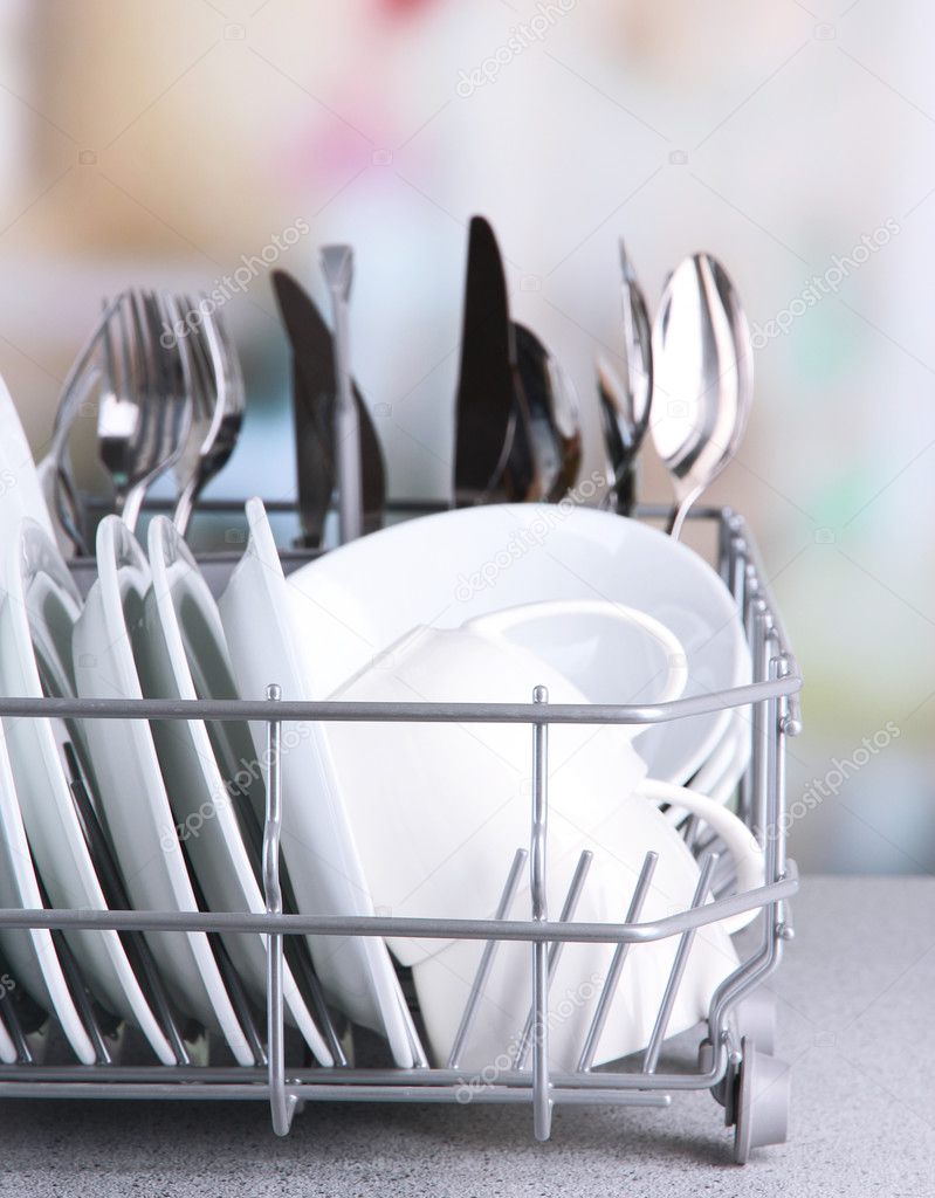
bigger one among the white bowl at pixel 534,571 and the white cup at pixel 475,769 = white bowl
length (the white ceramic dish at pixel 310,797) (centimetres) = 16.7
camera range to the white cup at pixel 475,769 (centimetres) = 56.8
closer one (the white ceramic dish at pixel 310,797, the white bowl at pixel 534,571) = white ceramic dish
